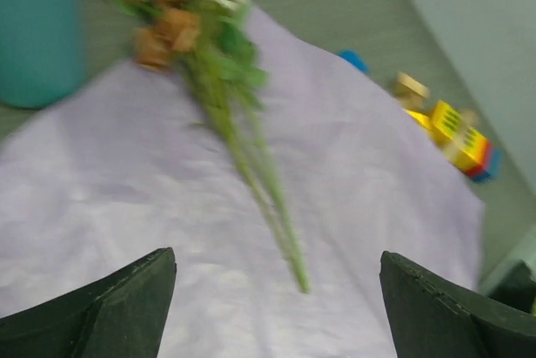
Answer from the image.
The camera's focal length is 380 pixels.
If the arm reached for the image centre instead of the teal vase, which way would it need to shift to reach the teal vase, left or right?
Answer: left
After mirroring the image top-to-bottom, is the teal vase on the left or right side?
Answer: left
